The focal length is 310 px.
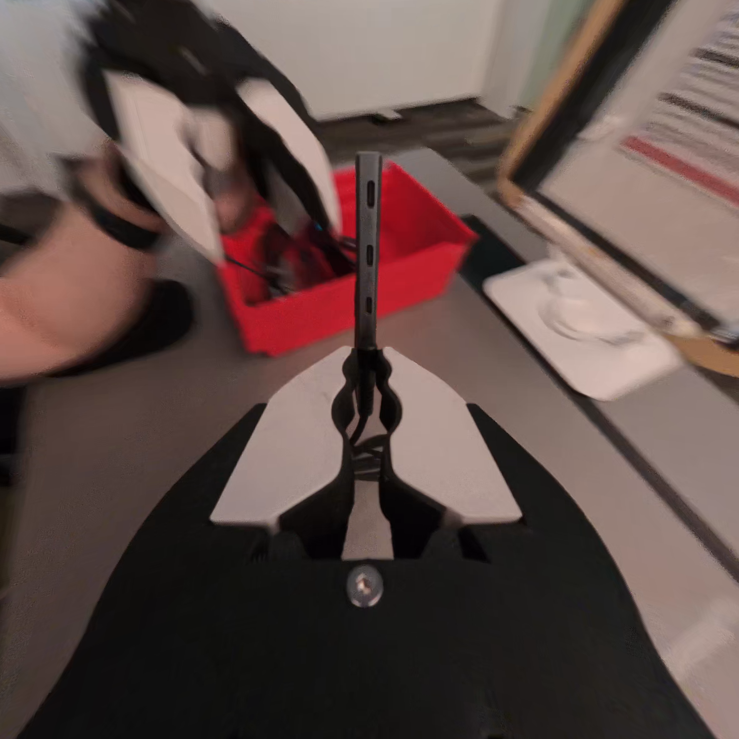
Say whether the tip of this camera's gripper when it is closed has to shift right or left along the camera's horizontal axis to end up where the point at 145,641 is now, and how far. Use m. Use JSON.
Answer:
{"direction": "left", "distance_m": 0.031}

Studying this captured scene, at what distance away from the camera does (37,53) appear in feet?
5.572

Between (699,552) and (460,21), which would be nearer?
(699,552)

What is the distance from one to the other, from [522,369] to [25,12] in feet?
9.654

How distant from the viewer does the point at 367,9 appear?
211.9 cm

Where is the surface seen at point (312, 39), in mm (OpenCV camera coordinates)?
(-391, -2256, 2122)

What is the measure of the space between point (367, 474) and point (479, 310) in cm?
28.5

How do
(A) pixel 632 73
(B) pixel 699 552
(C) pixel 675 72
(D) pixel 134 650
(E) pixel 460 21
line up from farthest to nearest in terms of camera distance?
(E) pixel 460 21
(B) pixel 699 552
(A) pixel 632 73
(C) pixel 675 72
(D) pixel 134 650

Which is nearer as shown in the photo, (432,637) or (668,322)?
(432,637)

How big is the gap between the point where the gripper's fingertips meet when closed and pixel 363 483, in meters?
0.211

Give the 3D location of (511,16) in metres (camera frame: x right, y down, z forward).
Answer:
(1.088, -2.709, 2.378)

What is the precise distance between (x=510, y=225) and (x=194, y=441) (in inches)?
23.77

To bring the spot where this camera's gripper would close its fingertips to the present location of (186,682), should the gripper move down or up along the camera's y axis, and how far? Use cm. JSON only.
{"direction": "down", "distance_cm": 4.8}

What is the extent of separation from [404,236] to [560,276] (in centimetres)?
24.4

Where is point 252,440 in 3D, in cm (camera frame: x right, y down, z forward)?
(-3.1, 1.9, 8.3)

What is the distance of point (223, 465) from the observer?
0.249 feet

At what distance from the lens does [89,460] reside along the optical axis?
320 mm

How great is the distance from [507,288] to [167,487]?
502mm

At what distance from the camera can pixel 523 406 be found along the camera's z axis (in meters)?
0.369

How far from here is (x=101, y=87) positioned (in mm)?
133

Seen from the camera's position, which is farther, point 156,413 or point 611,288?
point 156,413

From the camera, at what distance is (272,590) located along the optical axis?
50 millimetres

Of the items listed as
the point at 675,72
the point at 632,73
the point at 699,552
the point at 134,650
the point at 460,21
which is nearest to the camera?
the point at 134,650

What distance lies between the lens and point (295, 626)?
4.6cm

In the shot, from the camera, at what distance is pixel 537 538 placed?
0.198 feet

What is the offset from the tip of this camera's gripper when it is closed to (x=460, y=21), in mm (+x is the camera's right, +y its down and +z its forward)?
(700, -2677, 2245)

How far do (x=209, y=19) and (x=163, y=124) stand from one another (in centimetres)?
8.7
